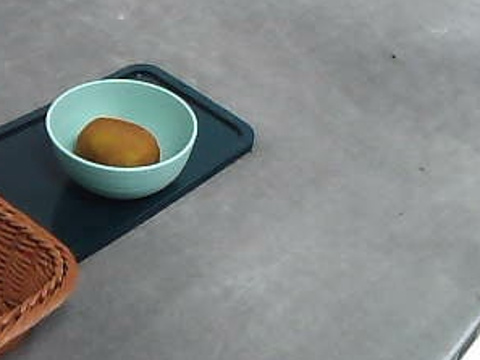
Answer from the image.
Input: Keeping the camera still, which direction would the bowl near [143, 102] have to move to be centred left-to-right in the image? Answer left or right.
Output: Right
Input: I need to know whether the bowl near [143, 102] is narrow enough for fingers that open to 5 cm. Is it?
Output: No
